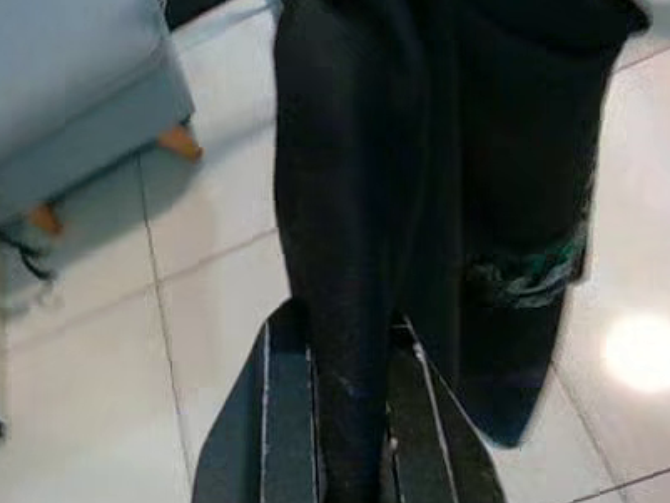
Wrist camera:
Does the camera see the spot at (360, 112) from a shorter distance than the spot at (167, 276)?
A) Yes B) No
A) Yes

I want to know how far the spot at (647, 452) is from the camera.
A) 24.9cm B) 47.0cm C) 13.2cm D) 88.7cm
D) 88.7cm

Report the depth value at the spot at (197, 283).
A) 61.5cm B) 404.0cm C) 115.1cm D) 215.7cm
C) 115.1cm

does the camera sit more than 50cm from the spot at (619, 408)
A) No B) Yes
B) Yes

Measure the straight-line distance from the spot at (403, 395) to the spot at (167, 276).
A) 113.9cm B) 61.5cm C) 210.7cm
A) 113.9cm

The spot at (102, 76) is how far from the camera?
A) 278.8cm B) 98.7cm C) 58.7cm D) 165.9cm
B) 98.7cm

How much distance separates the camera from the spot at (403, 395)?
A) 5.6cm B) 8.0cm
B) 8.0cm

